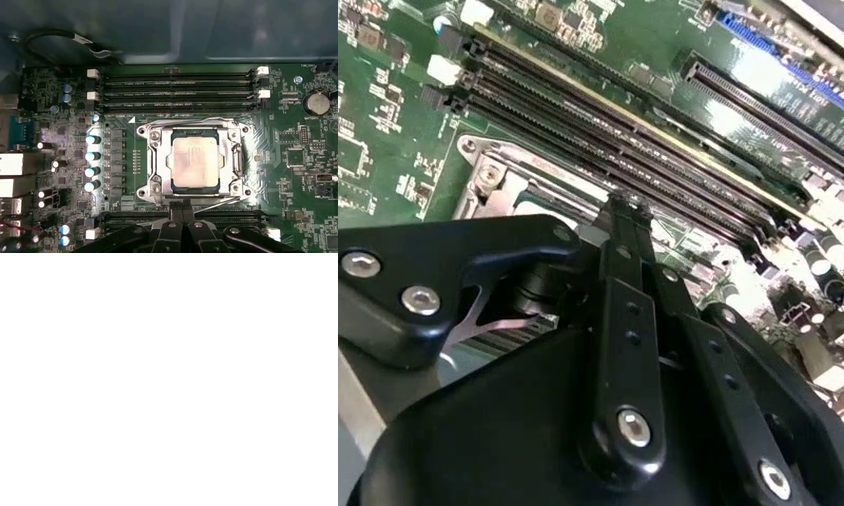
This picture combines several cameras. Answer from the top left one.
Euclidean distance the coin battery seen at <316, 103> to the cpu cover seen at <159, 160>: 15.0 centimeters.
gripper opening for the coin battery seen at <316, 103>: 2.3 centimeters.
depth to the cpu cover seen at <159, 160>: 18.3 centimeters.
